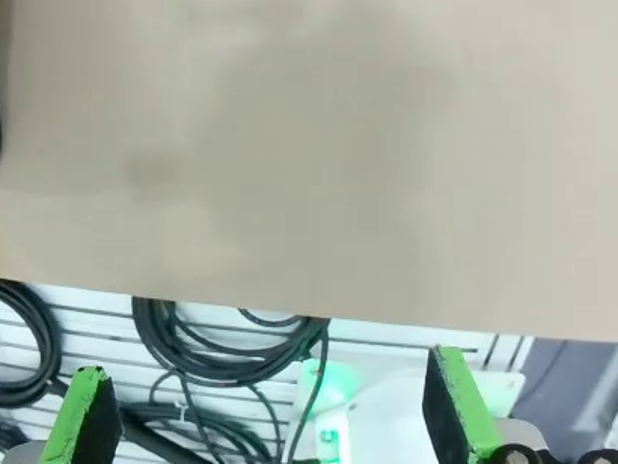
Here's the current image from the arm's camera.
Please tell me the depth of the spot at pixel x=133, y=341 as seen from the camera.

51.2cm

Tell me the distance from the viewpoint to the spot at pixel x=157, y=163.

28.8cm

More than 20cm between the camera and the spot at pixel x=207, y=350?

Yes

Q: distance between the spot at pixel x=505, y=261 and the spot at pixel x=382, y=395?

25.1cm

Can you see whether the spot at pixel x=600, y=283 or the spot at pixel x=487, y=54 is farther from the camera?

The spot at pixel x=600, y=283

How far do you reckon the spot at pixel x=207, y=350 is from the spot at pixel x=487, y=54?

37.7cm

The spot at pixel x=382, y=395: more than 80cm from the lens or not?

No

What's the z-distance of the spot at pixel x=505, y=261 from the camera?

32.4cm

